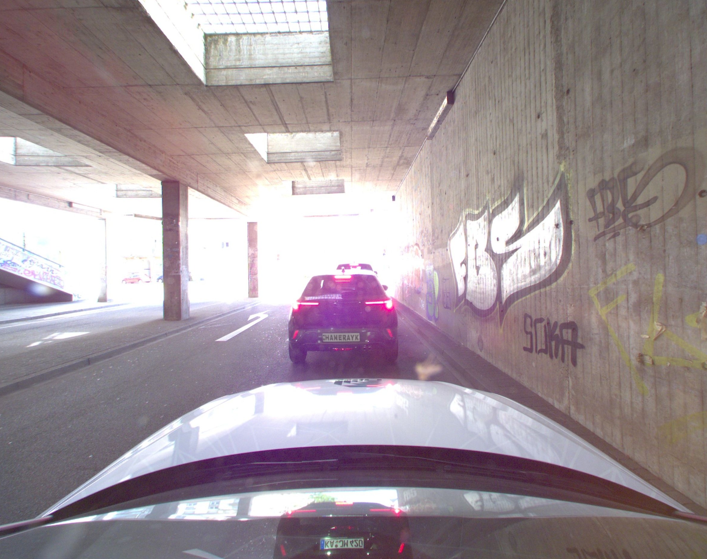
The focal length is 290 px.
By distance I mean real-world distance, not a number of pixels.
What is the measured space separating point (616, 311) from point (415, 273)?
287 inches

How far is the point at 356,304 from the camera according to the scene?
4.46 meters

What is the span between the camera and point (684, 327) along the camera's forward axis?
5.91 ft

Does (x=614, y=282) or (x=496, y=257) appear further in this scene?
(x=496, y=257)

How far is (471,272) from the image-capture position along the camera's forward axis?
5024 mm

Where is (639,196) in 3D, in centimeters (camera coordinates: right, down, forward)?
(205, -59, 206)

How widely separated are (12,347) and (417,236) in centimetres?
1003

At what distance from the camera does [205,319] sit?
876 centimetres

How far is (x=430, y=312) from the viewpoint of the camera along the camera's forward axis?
25.6 feet

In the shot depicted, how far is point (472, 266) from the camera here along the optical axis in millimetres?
5026

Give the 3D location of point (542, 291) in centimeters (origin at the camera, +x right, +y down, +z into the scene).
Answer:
(204, 12, 315)

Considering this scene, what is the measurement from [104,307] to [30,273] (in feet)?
11.1

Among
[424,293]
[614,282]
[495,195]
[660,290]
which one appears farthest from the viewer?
[424,293]

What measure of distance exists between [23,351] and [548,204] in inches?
364

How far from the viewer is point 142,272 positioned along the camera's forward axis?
4848cm

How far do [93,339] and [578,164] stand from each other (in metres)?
8.70

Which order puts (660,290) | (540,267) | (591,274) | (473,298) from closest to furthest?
(660,290), (591,274), (540,267), (473,298)

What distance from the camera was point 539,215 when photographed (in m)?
3.17

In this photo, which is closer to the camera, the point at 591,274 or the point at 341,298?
the point at 591,274

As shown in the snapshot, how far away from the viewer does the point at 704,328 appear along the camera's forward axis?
1.71m

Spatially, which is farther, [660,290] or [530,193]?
[530,193]

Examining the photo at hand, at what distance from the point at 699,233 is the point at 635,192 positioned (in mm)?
502

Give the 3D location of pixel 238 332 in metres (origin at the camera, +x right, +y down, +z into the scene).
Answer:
(-2.82, 1.29, 7.22)
